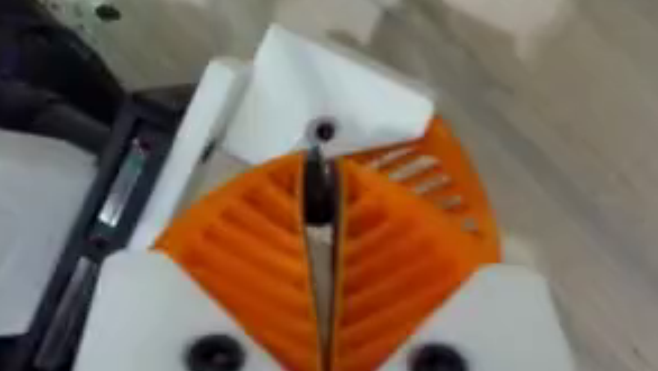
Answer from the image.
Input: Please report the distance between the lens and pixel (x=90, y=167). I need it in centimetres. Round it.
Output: 23 centimetres
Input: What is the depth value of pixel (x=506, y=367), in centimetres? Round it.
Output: 12 centimetres
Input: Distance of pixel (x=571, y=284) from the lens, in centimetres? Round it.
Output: 40 centimetres
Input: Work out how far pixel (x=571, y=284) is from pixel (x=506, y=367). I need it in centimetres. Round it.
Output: 30 centimetres
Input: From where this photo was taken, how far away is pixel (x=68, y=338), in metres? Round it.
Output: 0.24 metres
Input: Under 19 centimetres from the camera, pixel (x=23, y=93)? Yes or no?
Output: no
